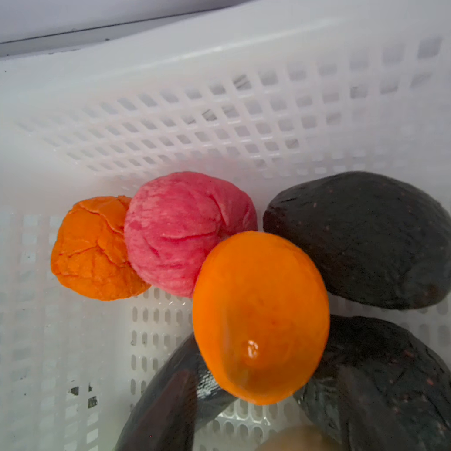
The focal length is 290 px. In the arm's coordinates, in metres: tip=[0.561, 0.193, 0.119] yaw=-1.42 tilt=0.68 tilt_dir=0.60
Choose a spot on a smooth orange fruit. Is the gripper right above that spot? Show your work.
Smooth orange fruit: at (257, 289)
Where the gripper would land: (264, 379)
Gap right in the picture ≈ -0.003 m
Gap up in the picture ≈ 0.028 m
Picture right, in the arm's axes = (cos(yaw), sin(yaw)) = (cos(-1.42), sin(-1.42)) = (0.150, -0.989)
Picture up, in the arm's axes = (-sin(yaw), cos(yaw)) = (0.989, 0.150)
Move = gap right × picture right + gap up × picture up = -0.003 × (0.150, -0.989) + 0.028 × (0.989, 0.150) = (0.027, 0.007) m
Goal = tip + move = (0.561, 0.193) + (0.027, 0.007) = (0.588, 0.200) m
Distance to move = √(0.027² + 0.007²) = 0.028 m
Lined up (within 0.02 m)? 0.028 ≥ 0.02, so no
